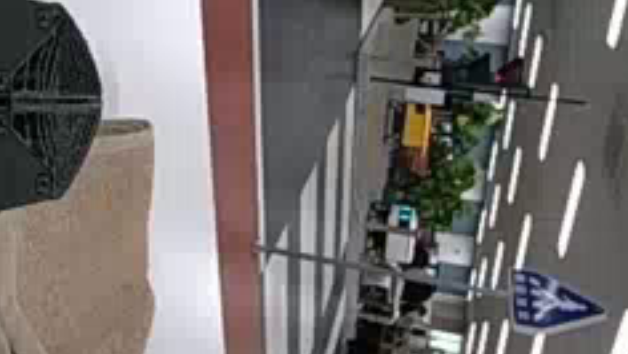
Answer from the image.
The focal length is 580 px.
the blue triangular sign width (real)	0.47 metres.
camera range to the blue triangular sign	3.09 metres.
